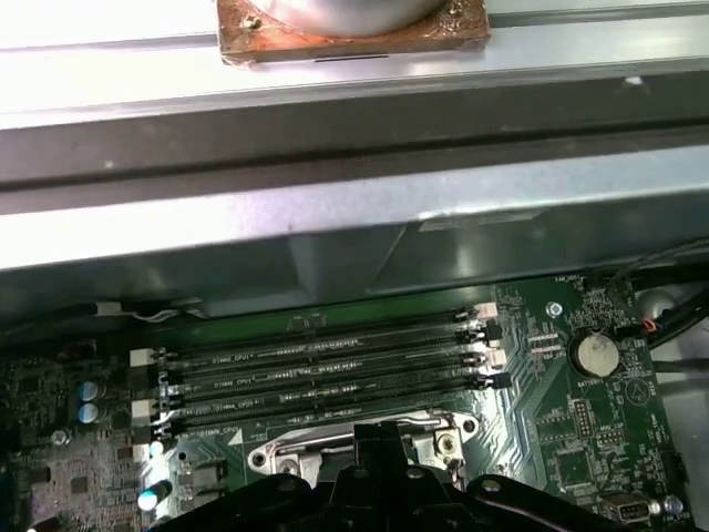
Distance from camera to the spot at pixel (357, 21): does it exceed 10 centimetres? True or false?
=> True
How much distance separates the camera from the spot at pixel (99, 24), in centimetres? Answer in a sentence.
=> From the lens, the spot at pixel (99, 24) is about 24.4 centimetres away.
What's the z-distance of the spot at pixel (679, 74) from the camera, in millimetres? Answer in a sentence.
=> The depth of the spot at pixel (679, 74) is 65 millimetres.
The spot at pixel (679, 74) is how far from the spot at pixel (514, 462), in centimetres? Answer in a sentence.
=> The estimated distance from the spot at pixel (679, 74) to the spot at pixel (514, 462) is 17.7 centimetres.
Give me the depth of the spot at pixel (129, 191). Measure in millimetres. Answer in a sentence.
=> The distance from the camera to the spot at pixel (129, 191) is 57 millimetres.
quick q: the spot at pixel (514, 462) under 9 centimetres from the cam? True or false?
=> False
